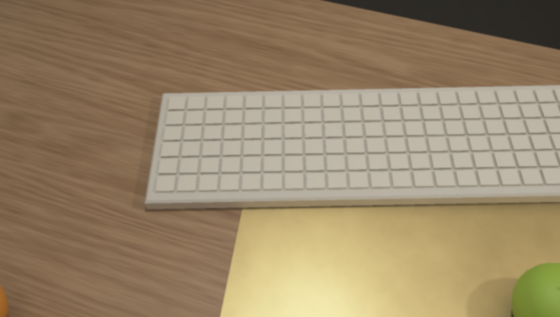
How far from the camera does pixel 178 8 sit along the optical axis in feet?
2.223

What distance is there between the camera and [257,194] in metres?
0.503

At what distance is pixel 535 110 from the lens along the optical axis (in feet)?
1.792

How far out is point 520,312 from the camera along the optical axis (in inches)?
16.30

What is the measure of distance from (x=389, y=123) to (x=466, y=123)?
0.072 m

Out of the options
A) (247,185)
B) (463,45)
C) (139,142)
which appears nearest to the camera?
(247,185)

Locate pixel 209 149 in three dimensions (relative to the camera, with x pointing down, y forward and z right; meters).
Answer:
(-0.008, 0.530, -0.065)

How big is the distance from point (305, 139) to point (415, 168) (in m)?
0.104

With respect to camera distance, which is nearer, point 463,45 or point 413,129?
point 413,129

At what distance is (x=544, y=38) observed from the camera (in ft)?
6.204

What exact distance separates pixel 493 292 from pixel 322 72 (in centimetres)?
28.1

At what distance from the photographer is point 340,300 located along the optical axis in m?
0.458

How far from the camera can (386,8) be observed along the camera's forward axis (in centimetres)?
200.3

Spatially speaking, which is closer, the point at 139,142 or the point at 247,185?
the point at 247,185

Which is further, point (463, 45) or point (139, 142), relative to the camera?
point (463, 45)

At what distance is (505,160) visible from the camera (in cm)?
51.3

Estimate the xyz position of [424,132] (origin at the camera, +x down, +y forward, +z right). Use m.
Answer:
(-0.024, 0.538, 0.136)

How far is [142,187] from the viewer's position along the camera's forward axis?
529 mm

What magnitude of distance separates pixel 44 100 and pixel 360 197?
34.3 cm

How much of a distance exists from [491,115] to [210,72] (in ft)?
0.949

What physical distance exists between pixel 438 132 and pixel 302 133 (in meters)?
0.127

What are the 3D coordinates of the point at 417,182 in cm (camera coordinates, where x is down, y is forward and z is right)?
(2.1, 50.2, 12.1)

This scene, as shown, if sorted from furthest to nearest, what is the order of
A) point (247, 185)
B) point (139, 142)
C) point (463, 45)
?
1. point (463, 45)
2. point (139, 142)
3. point (247, 185)
